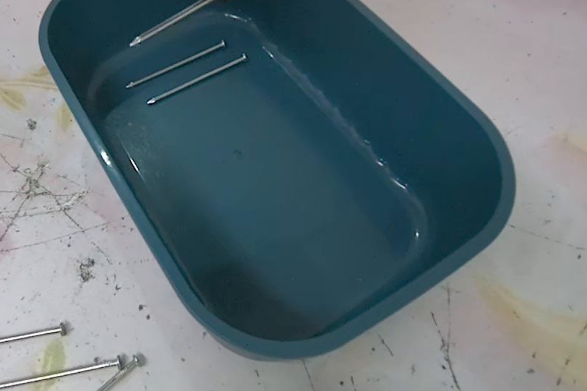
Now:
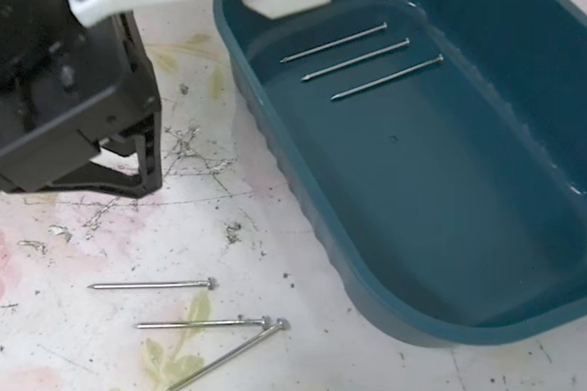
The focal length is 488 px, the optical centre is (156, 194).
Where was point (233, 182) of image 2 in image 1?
[84, 216]
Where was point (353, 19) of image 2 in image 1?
[194, 40]
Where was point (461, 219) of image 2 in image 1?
[304, 225]
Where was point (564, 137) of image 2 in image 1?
[384, 135]
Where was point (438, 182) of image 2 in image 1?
[281, 191]
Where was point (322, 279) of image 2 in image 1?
[176, 306]
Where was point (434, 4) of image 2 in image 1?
[264, 19]
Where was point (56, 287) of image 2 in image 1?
out of view
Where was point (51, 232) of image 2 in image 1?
out of view
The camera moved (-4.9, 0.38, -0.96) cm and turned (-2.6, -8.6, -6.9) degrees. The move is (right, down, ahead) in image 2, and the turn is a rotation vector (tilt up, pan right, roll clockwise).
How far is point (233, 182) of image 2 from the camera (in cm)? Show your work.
Same point in image 1: (84, 216)
Lens distortion: small
With the camera's turn undone = (84, 216) rotated by (2.6, 8.6, 6.9) degrees = (157, 189)
Parallax in x = 157 − 233 = -76 px
Pixels from centre = 157 − 156 = 1 px
Depth = (focal length × move right − pixels from centre × move ahead) / parallax = (488 × (-4.9) − 1 × (-0.96)) / (-76) = (-2391.2 − (-0.96)) / (-76) = -2390.24 / (-76) = 31.5 cm
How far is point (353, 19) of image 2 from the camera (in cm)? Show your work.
Same point in image 1: (194, 40)
Lens distortion: small, but non-square pixels can throw off triangulation
Estimated depth ≈ 35.3 cm
